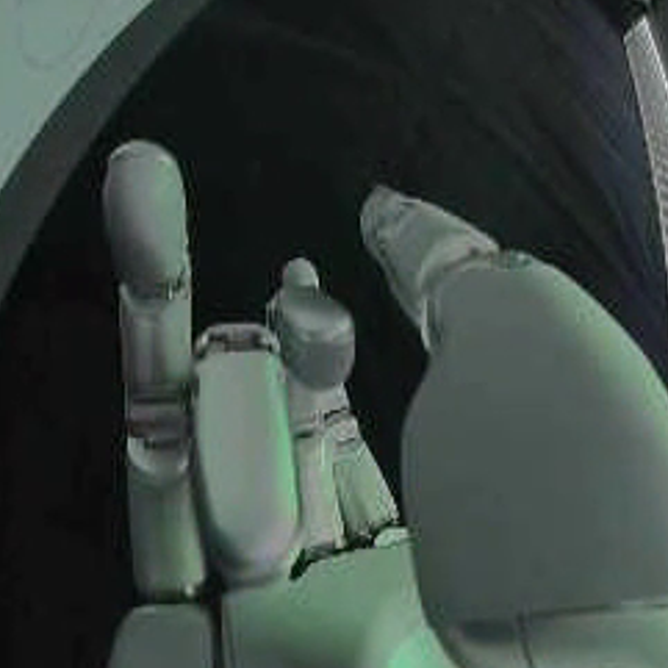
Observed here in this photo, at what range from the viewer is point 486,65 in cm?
106.6

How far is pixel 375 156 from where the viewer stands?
78.8 centimetres

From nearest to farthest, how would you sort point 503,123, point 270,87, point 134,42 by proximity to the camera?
point 134,42
point 270,87
point 503,123

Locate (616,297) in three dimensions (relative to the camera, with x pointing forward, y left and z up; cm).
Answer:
(103.0, -96.0, 10.0)

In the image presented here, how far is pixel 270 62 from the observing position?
2.468ft

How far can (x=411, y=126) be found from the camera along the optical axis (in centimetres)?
85.5

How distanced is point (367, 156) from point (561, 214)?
0.687 meters

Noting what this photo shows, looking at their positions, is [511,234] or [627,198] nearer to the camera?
[511,234]

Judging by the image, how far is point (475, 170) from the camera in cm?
90.0

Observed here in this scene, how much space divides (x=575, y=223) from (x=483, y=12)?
775 millimetres

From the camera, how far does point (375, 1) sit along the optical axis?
93.9cm

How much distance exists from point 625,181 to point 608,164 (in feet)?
0.486

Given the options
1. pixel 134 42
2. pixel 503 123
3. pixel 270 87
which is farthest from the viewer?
pixel 503 123

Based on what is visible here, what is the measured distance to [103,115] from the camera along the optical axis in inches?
10.20

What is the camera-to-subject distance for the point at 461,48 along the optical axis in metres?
1.038

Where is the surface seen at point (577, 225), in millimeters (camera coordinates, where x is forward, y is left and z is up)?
(1036, -798, 294)

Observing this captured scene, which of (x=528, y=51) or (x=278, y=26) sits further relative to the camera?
(x=528, y=51)

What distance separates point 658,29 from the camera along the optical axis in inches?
71.13

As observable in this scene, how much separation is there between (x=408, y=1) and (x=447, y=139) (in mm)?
473

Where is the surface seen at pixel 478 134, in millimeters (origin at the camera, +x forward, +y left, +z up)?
(947, -397, 461)

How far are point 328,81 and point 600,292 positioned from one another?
0.968 m

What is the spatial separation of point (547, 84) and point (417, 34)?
26.20 inches

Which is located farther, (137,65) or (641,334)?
(641,334)
